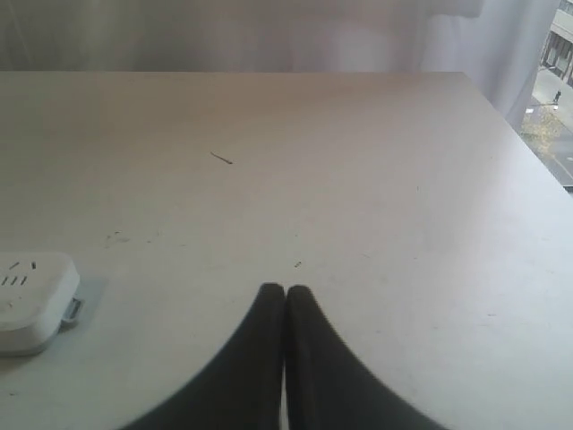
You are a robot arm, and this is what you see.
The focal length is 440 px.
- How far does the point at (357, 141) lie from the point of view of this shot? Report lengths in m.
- 0.501 metres
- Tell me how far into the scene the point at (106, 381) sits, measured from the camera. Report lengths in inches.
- 10.7 inches
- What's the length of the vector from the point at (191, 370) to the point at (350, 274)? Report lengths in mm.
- 132 millimetres
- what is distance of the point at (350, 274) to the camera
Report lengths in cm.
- 33.4 centimetres
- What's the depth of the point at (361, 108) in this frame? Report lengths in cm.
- 57.1 centimetres
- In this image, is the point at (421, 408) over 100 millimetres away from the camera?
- Yes
